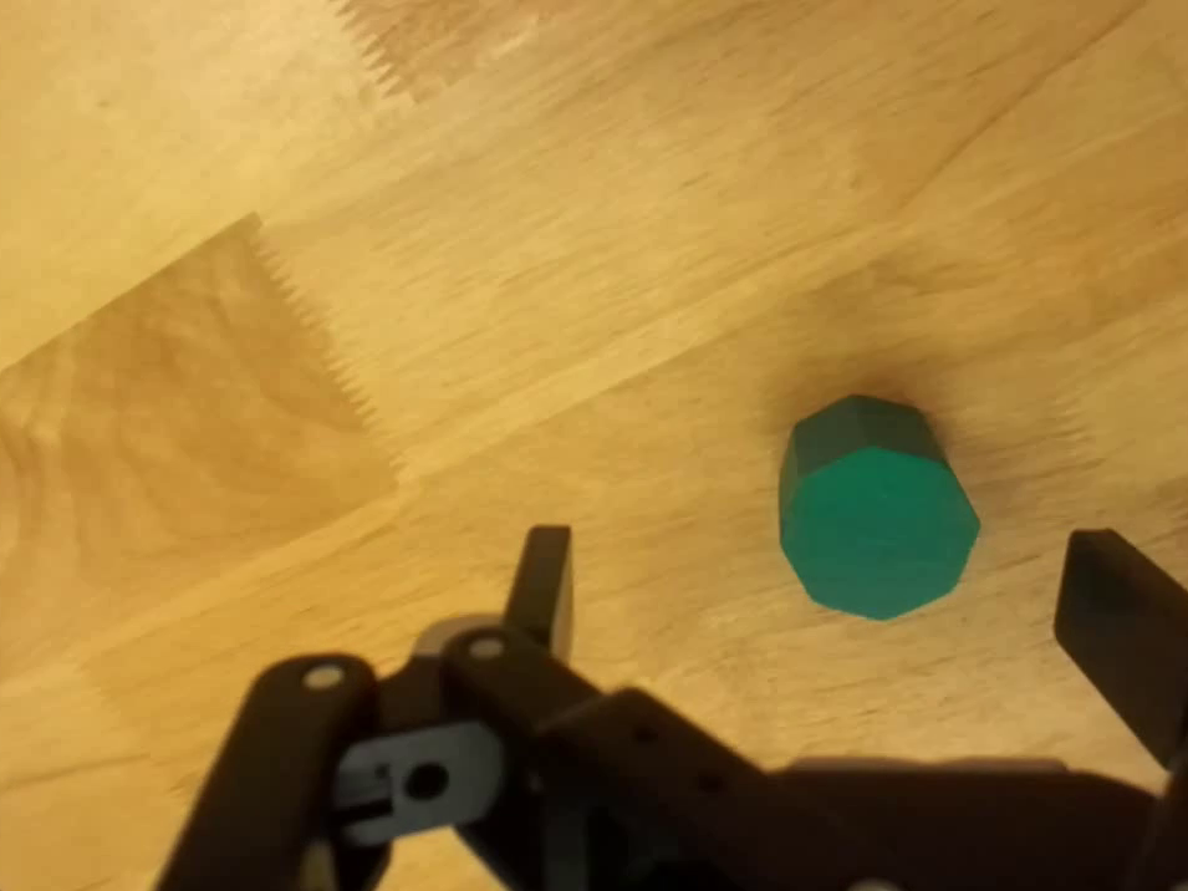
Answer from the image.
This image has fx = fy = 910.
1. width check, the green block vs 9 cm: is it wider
no
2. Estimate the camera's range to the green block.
about 18.3 cm
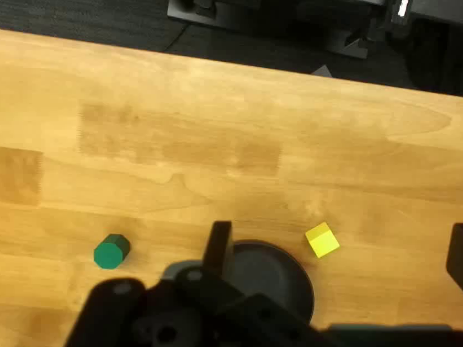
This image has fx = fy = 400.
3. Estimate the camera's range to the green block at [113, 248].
about 53.5 cm
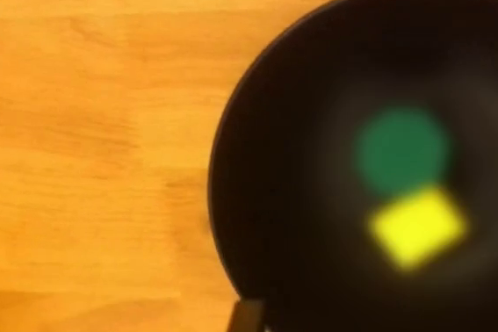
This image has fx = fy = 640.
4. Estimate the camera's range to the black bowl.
about 28.3 cm
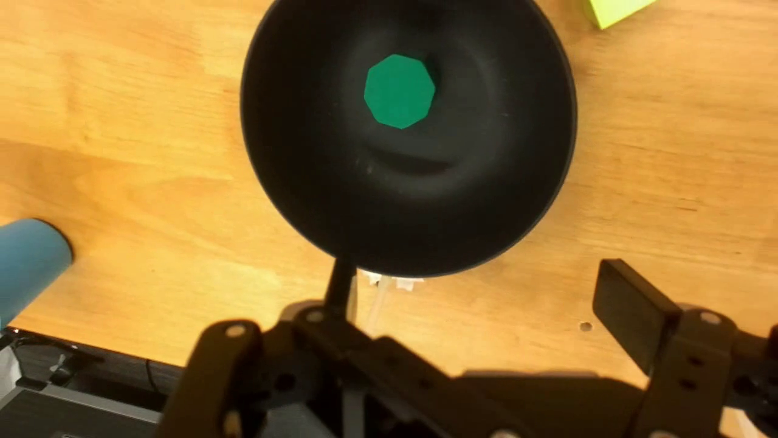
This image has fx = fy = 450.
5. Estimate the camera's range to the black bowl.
about 30.8 cm
